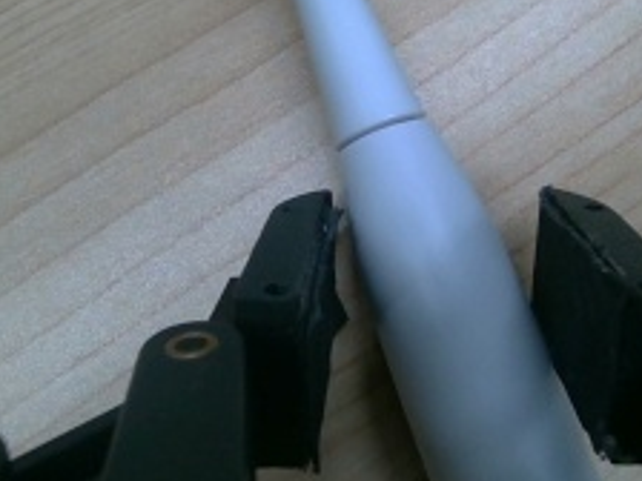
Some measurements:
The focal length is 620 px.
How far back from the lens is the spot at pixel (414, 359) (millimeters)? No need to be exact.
About 84 millimeters
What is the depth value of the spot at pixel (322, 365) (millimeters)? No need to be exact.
About 80 millimeters
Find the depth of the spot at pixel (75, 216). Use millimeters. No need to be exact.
About 114 millimeters
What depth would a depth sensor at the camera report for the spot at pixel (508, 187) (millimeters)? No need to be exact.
About 112 millimeters
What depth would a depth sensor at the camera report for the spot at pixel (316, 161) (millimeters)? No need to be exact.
About 113 millimeters
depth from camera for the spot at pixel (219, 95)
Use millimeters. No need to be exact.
About 114 millimeters
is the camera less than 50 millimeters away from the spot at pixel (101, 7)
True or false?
False
